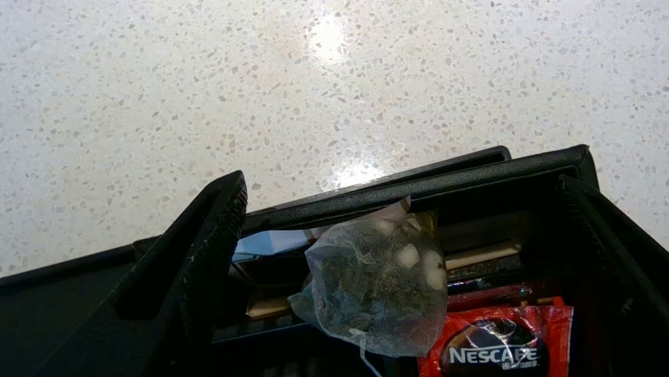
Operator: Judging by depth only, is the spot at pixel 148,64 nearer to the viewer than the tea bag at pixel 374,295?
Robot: no
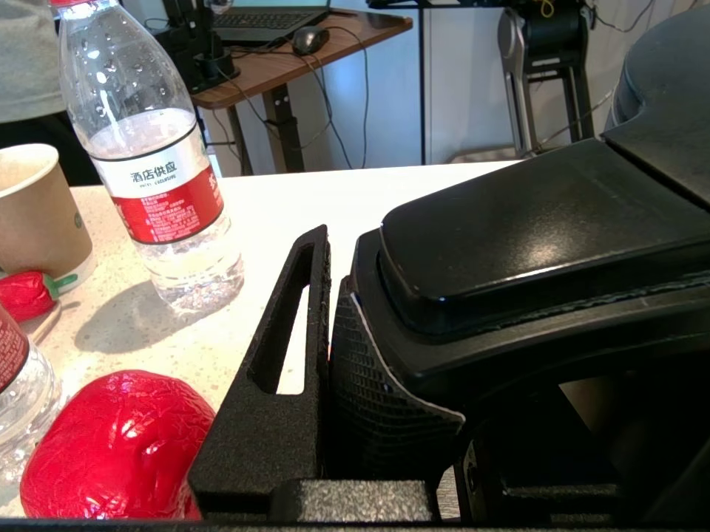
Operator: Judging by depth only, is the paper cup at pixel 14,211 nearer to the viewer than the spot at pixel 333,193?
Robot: yes
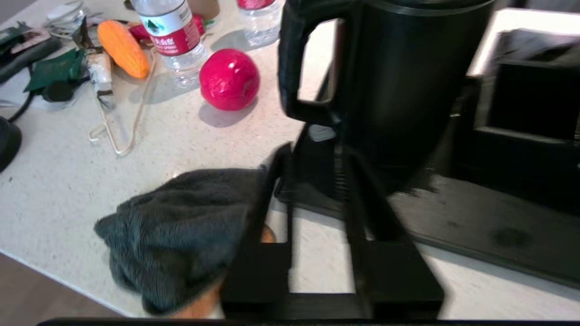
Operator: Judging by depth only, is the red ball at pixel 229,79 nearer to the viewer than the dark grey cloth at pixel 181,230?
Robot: no
